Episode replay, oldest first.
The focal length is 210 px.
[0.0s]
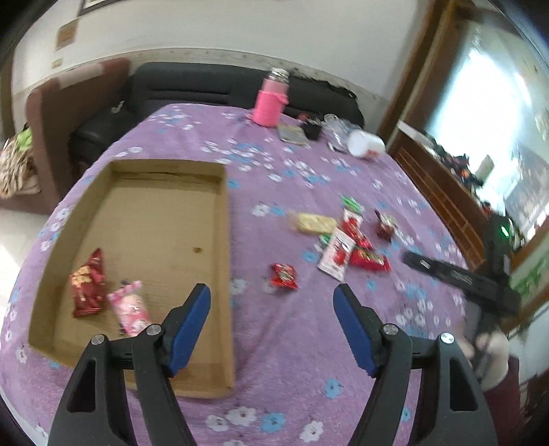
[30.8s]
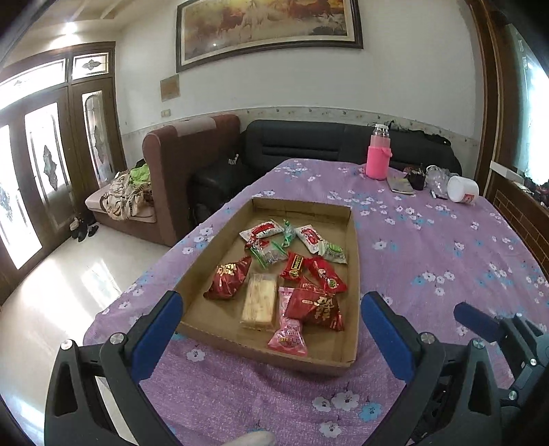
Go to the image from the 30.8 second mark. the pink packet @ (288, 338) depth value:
18.9 cm
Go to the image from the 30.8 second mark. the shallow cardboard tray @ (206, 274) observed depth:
28.7 cm
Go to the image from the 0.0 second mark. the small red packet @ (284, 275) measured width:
2.9 cm
